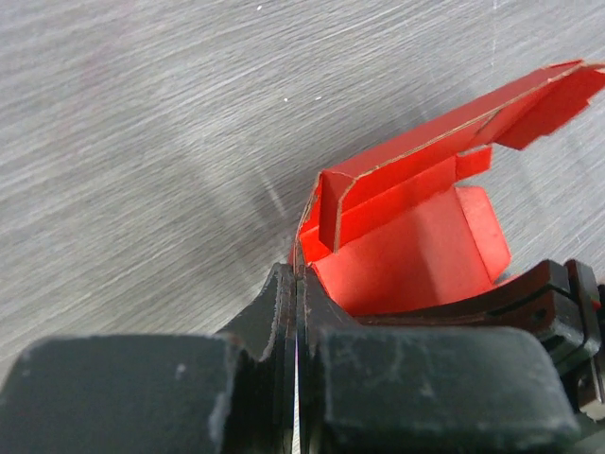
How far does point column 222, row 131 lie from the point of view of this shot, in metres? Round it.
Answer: It's 0.22m away.
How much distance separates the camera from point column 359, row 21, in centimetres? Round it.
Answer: 25cm.
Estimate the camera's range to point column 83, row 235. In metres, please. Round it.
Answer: Maybe 0.19m.
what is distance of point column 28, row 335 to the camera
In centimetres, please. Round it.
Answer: It's about 18cm away.
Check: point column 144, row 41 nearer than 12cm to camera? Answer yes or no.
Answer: no
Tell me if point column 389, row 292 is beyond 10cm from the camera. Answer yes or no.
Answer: yes
